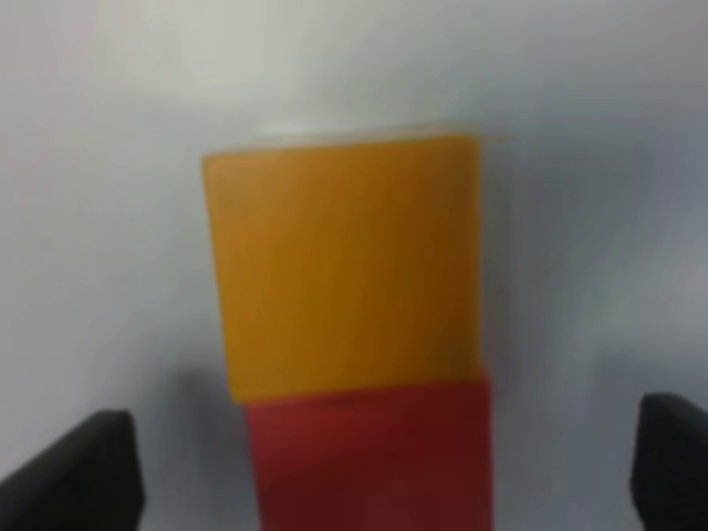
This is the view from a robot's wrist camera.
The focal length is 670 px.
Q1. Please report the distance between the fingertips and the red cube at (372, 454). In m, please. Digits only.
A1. 0.005

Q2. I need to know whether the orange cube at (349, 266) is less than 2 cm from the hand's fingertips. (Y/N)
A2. N

